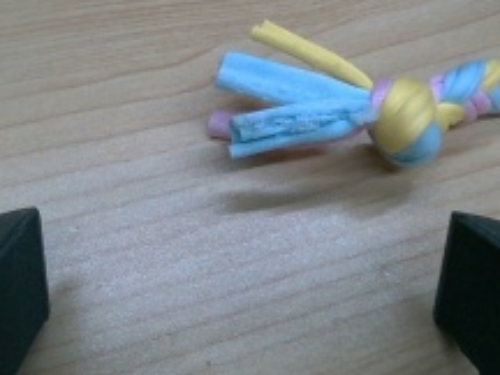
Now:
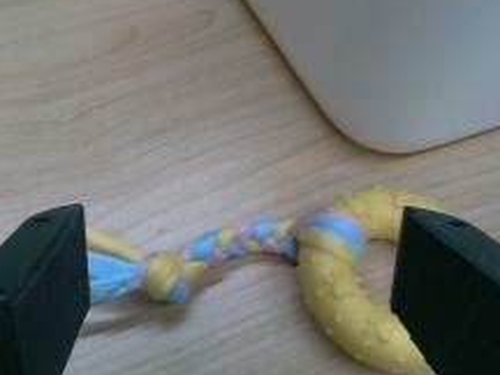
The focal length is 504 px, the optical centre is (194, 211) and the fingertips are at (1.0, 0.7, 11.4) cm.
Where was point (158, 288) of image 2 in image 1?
[400, 130]
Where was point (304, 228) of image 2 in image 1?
out of view
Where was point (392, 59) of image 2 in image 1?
out of view
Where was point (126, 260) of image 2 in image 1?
[347, 82]
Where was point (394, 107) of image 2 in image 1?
out of view
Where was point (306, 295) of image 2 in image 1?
out of view
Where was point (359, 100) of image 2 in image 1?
out of view
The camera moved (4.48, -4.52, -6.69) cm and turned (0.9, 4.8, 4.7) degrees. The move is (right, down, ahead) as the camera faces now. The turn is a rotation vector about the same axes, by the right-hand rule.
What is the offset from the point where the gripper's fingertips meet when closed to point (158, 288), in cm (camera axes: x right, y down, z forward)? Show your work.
In image 1: (400, 130)
Lens distortion: small
With the camera's turn undone = (400, 130) rotated by (-0.9, -4.8, -4.7) degrees = (345, 126)
Disparity in x = 345 - 158 = 187 px
Pixels from centre = 345 - 194 = 151 px
Depth = (focal length · move right - pixels from centre · move ahead) / disparity = (504 · 4.48 - 151 · (-6.69)) / 187 = (2257.92 - (-1010.19)) / 187 = 3268.11 / 187 = 17.5 cm
Right of the camera = (x - centre x) · depth / focal length = (158 - 194) · 17.5 / 504 = -1.2 cm
Down from the camera = (y - centre y) · depth / focal length = (288 - 211) · 17.5 / 504 = 2.7 cm
Offset = (right, down, depth) - fingertips = (-1.2, 2.7, 17.5) - (1.0, 0.7, 11.4) = (-2.2, 2.0, 6.1) cm
Is that point where the fingertips would close? no
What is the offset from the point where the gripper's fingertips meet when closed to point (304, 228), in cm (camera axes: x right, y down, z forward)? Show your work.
In image 1: out of view, so can't triangulate
Estimated depth ≈ 18.6 cm
Right of the camera = (x - centre x) · depth / focal length = (304 - 194) · 18.6 / 504 = 4.1 cm
Down from the camera = (y - centre y) · depth / focal length = (228 - 211) · 18.6 / 504 = 0.6 cm
Offset = (right, down, depth) - fingertips = (4.1, 0.6, 18.6) - (1.0, 0.7, 11.4) = (3.1, -0.1, 7.2) cm
Is that point where the fingertips would close? no
